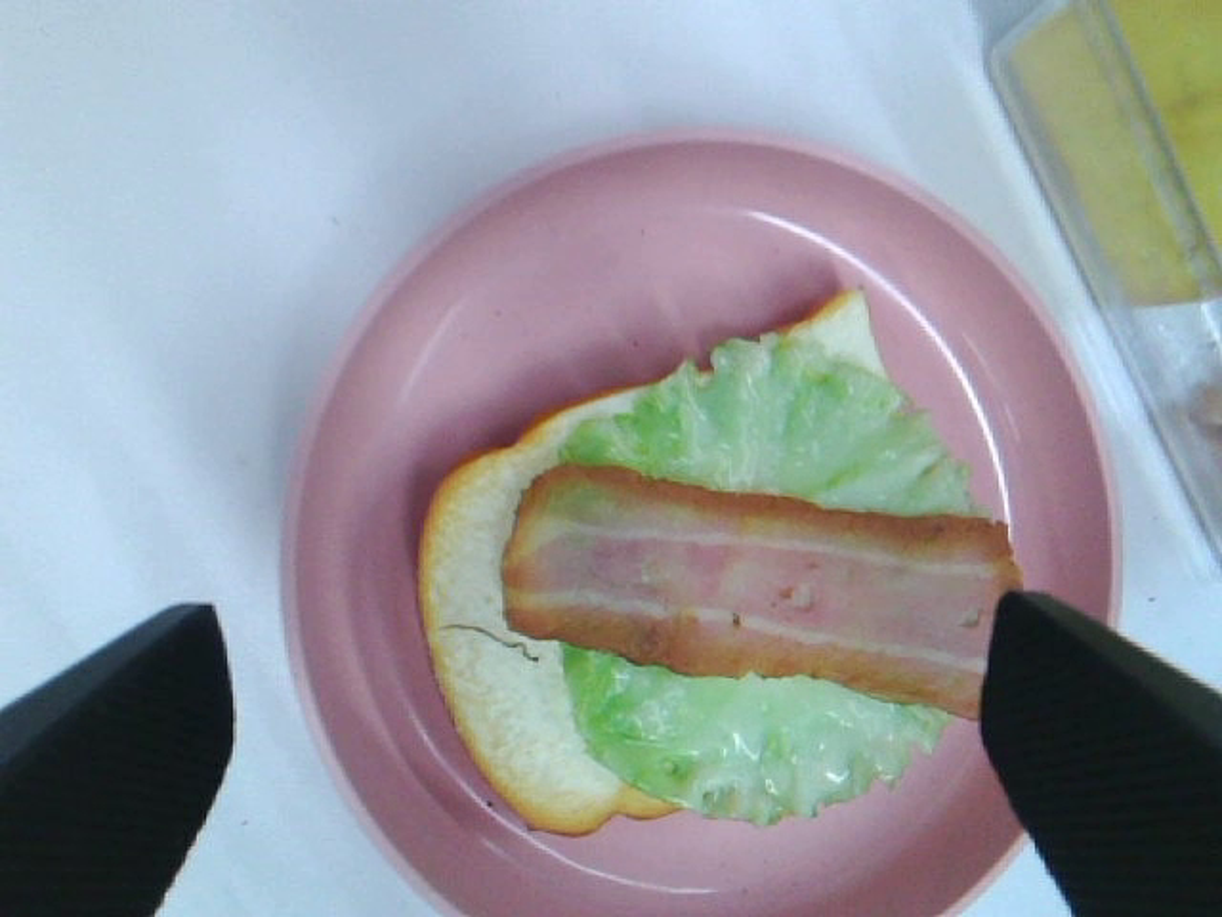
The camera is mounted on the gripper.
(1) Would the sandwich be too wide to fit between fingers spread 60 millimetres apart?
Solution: Yes
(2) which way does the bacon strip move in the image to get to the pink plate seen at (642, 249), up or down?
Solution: up
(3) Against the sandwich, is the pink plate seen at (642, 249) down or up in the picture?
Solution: up
